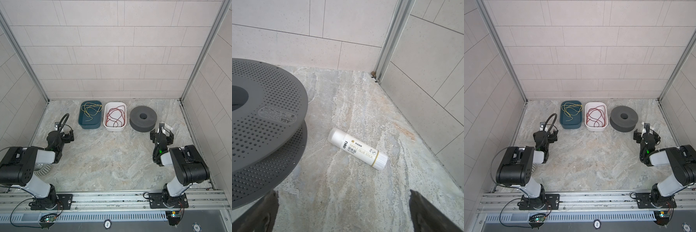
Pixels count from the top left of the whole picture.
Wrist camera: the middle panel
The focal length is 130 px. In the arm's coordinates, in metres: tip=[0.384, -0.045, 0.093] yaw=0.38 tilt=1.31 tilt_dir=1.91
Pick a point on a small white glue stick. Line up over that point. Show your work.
Small white glue stick: at (357, 148)
Spot straight below the gripper: (327, 228)
Offset right in the image ≈ 0.036 m
Offset up in the image ≈ 0.090 m
Image right, in the arm's axes = (cos(yaw), sin(yaw)) = (cos(0.38), sin(0.38)) = (0.929, 0.371)
Image up, in the arm's axes = (-sin(yaw), cos(yaw)) = (-0.371, 0.929)
Move = offset right × image right + offset up × image up = 0.036 × (0.929, 0.371) + 0.090 × (-0.371, 0.929) = (0.000, 0.097) m
Goal = tip + move = (0.384, -0.045) + (0.000, 0.097) = (0.384, 0.052) m
Distance to move = √(0.000² + 0.097²) = 0.097 m
Already lined up (within 0.02 m)? 0.097 ≥ 0.02, so no
